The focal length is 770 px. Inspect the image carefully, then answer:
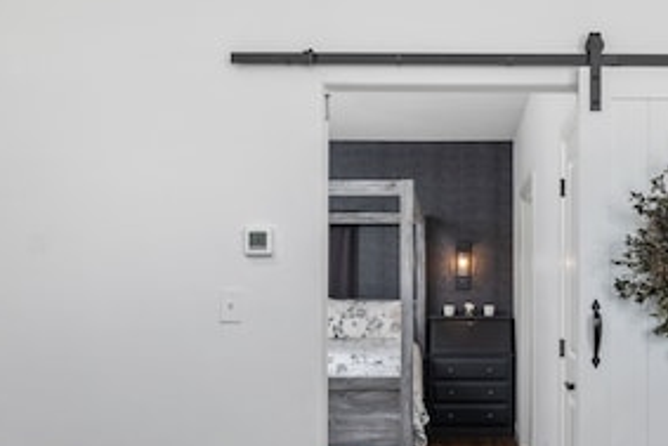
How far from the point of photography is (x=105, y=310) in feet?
9.34

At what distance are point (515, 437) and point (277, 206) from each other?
13.7ft

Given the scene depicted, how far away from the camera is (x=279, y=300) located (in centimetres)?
275

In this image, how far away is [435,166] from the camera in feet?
23.2

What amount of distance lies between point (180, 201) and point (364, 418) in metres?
2.52

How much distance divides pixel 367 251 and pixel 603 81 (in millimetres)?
4537

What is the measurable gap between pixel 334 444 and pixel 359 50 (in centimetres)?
291

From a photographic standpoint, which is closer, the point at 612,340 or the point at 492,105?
the point at 612,340

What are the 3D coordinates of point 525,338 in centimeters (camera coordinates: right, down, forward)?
(155, 93, 599)

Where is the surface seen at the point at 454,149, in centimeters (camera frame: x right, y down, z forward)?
(113, -67, 706)

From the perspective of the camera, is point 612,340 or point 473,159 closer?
point 612,340

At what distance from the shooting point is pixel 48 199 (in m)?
2.92

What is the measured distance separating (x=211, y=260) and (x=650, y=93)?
163 centimetres

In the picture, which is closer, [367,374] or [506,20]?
[506,20]

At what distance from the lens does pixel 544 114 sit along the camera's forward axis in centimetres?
438

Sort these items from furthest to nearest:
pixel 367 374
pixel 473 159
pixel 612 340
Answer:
1. pixel 473 159
2. pixel 367 374
3. pixel 612 340

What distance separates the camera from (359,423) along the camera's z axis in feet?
15.9

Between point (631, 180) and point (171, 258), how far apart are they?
1.63 metres

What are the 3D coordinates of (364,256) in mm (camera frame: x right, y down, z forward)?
(300, 308, 6998)

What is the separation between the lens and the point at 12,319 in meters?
2.90

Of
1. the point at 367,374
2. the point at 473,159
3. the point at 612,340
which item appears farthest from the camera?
the point at 473,159

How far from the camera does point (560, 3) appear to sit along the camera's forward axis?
8.80 ft

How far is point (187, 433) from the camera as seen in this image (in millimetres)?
2758
